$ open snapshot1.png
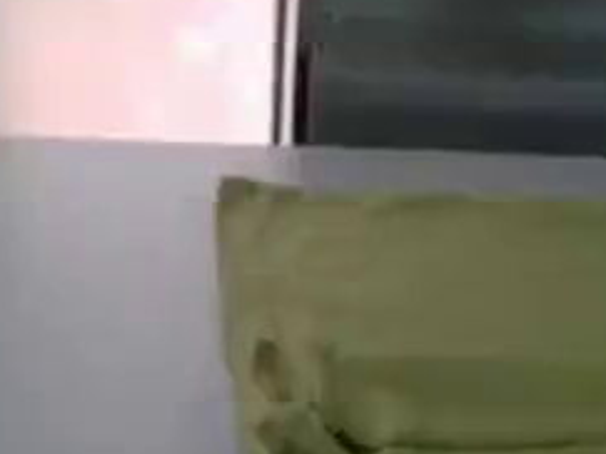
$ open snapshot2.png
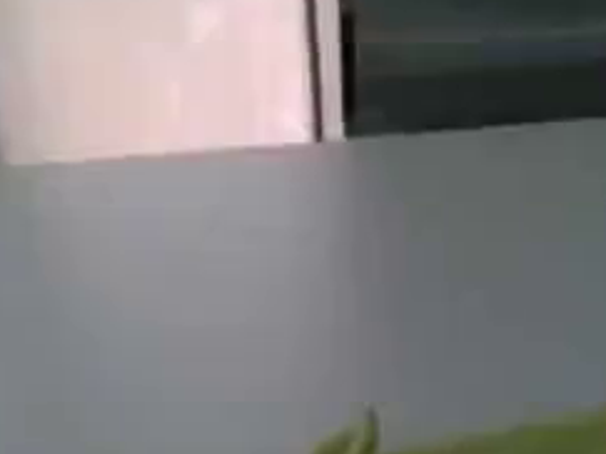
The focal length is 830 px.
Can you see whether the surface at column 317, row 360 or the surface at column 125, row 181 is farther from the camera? The surface at column 125, row 181.
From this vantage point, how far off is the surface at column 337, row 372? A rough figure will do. 28 centimeters.
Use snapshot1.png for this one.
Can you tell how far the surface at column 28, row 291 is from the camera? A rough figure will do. 34 centimeters.
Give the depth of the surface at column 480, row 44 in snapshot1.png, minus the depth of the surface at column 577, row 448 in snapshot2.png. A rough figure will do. 104 centimeters.
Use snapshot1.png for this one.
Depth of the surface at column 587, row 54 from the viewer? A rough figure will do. 126 centimeters.
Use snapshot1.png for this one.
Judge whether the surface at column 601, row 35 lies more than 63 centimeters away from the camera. Yes.
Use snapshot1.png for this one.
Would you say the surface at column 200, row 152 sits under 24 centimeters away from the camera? No.
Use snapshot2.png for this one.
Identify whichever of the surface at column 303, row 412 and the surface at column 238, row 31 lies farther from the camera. The surface at column 238, row 31.
